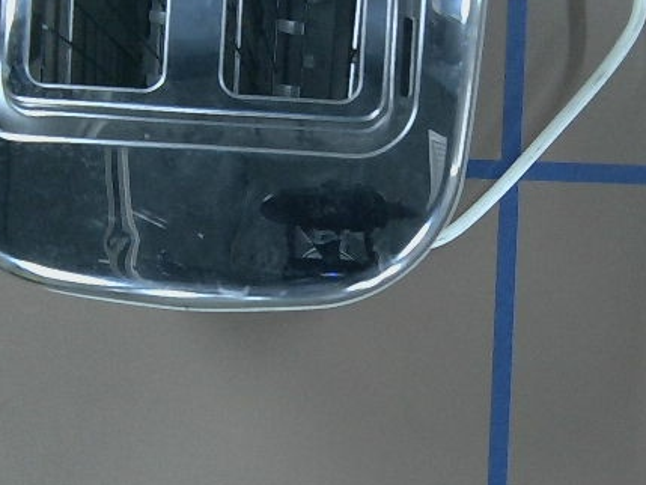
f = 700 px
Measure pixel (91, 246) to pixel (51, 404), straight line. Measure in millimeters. About 218 millimeters.
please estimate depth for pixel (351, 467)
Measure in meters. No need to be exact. It's about 0.37 meters away.
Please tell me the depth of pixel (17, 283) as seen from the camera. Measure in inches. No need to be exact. It's about 15 inches away.
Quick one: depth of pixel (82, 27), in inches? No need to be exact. 9 inches from the camera.
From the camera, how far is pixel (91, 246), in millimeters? Looks like 188 millimeters.
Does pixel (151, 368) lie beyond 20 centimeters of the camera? Yes
